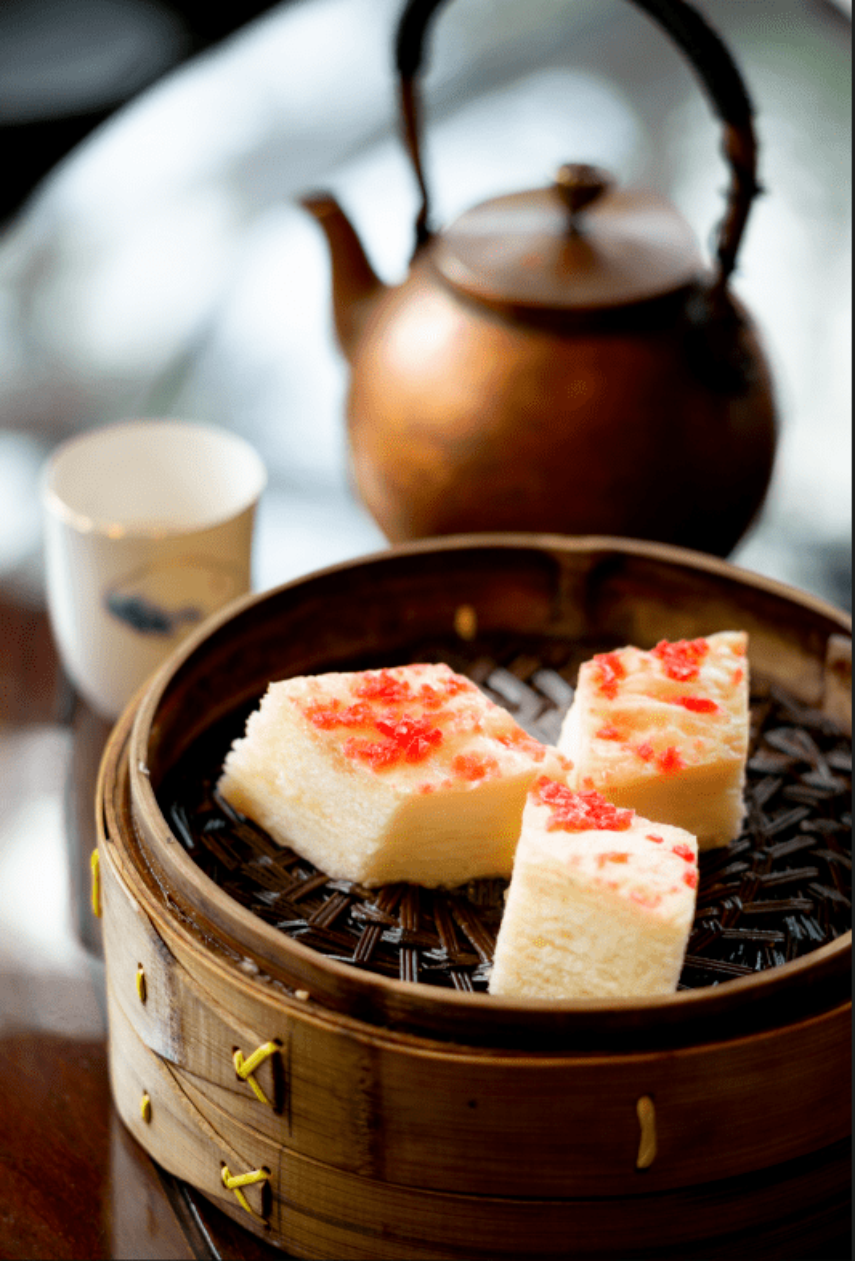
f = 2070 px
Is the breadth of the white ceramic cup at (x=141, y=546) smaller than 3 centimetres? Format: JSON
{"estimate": false}

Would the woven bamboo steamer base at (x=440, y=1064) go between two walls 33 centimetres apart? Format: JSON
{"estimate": true}

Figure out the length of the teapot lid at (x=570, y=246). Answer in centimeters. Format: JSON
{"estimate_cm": 7.3}

